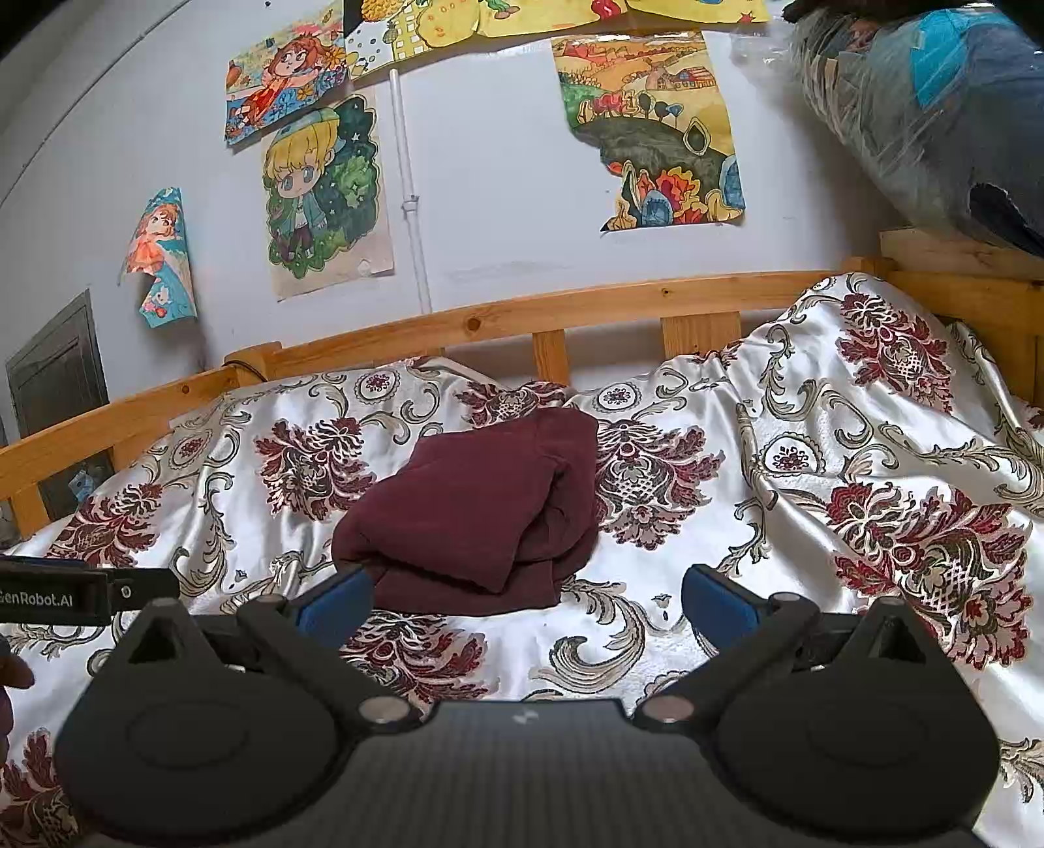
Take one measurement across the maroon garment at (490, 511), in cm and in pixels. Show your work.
Physical size ~ 19.4 cm
Opposite edges: (347, 512), (594, 511)
Size in pixels = sqrt((594 - 347)**2 + (512 - 511)**2) = 247 px
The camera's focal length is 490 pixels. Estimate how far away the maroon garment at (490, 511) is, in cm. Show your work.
Depth = focal length * physical size / size in pixels = 490 * 19.4 / 247 = 38.5 cm
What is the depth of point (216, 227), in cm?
76.6
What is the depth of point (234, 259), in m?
0.783
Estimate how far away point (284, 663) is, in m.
0.061
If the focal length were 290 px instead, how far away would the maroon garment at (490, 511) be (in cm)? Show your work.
Depth = focal length * physical size / size in pixels = 290 * 19.4 / 247 = 22.8 cm
